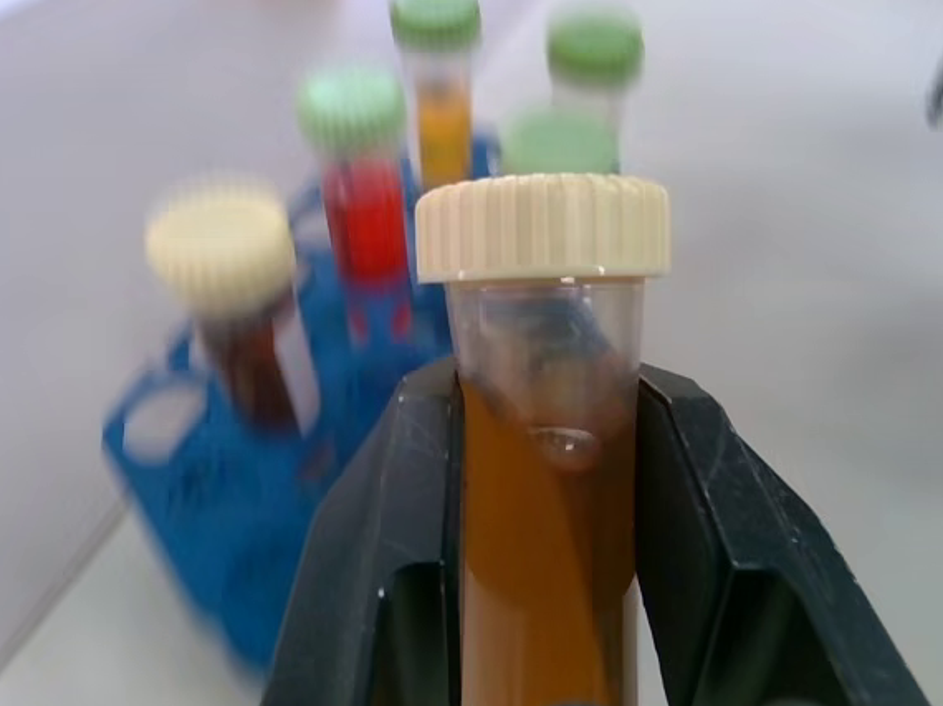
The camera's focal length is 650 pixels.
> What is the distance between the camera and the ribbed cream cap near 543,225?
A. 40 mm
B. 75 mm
B
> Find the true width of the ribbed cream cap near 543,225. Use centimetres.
1.2 cm
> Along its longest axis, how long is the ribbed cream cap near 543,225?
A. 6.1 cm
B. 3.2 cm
B
